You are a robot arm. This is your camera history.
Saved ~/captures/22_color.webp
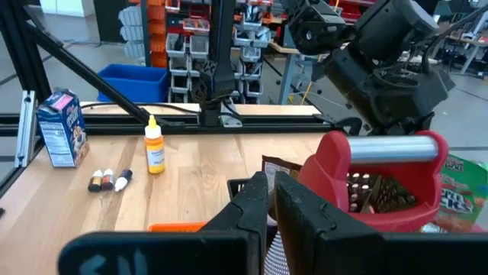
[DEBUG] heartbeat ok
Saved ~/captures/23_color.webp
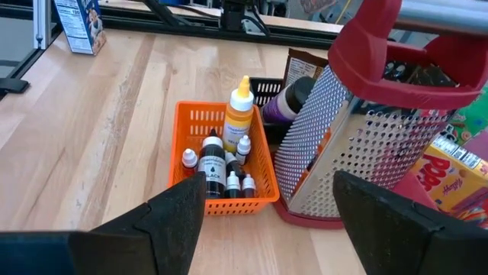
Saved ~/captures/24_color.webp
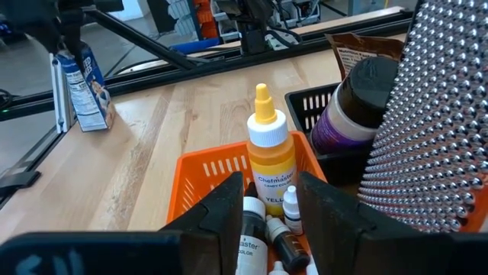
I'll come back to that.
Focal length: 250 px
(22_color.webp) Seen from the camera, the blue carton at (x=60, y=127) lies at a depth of forty-two centimetres.
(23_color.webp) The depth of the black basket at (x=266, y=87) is forty-one centimetres.
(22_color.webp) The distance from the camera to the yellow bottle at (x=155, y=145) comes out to forty-five centimetres.
